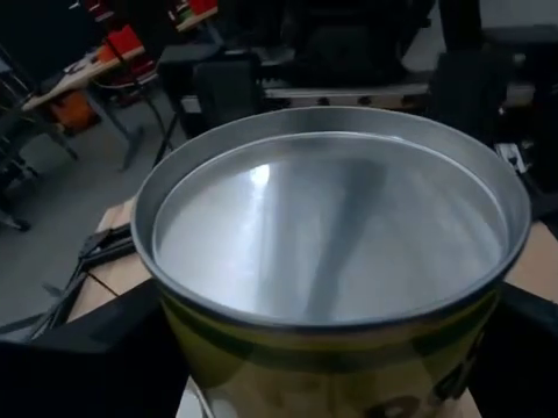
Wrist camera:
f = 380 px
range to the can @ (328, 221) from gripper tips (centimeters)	3.3
